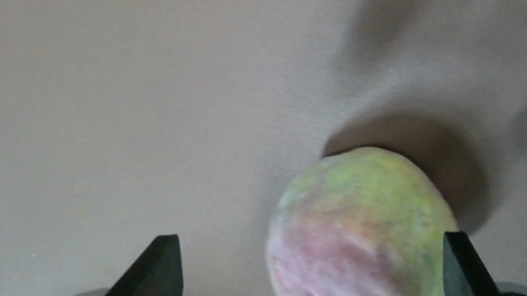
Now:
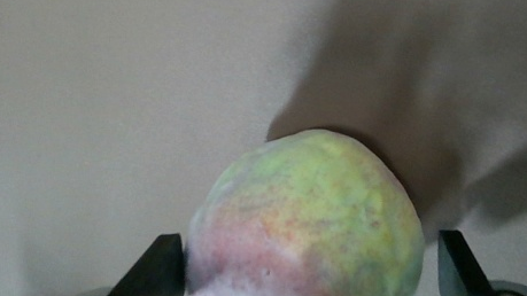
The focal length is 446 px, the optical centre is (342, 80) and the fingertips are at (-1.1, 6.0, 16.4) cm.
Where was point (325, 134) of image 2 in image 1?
[380, 152]
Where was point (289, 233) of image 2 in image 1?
[365, 232]
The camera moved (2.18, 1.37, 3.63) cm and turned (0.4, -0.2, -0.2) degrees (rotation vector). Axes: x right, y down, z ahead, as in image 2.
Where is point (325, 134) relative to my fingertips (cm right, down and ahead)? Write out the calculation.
Match in image 1: (380, 152)
Lens distortion: small
With the camera's turn undone = (380, 152) rotated by (-0.4, 0.2, 0.2) degrees = (381, 155)
Shift in x = 381 - 325 = 56 px
Pixels from centre = 381 - 342 = 39 px
Depth = (focal length · move right - pixels from centre · move ahead) / shift = (446 · 2.18 - 39 · 3.63) / 56 = (972.28 - 141.57) / 56 = 830.71 / 56 = 14.8 cm
Right of the camera = (x - centre x) · depth / focal length = (325 - 342) · 14.8 / 446 = -0.6 cm
Down from the camera = (y - centre y) · depth / focal length = (134 - 80) · 14.8 / 446 = 1.8 cm
Offset = (right, down, depth) - fingertips = (-0.6, 1.8, 14.8) - (-1.1, 6.0, 16.4) = (0.5, -4.2, -1.6) cm
Is that point where the fingertips would close? no
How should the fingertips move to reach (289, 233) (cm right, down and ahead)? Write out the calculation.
Match in image 1: (365, 232)
Lens distortion: small
With the camera's turn undone = (365, 232) rotated by (-0.4, 0.2, 0.2) degrees = (366, 236)
Shift in x = 366 - 289 = 77 px
Pixels from centre = 366 - 342 = 24 px
Depth = (focal length · move right - pixels from centre · move ahead) / shift = (446 · 2.18 - 24 · 3.63) / 77 = (972.28 - 87.12) / 77 = 885.16 / 77 = 11.5 cm
Right of the camera = (x - centre x) · depth / focal length = (289 - 342) · 11.5 / 446 = -1.4 cm
Down from the camera = (y - centre y) · depth / focal length = (233 - 80) · 11.5 / 446 = 3.9 cm
Offset = (right, down, depth) - fingertips = (-1.4, 3.9, 11.5) - (-1.1, 6.0, 16.4) = (-0.3, -2.1, -4.9) cm
Is that point where the fingertips would close? no
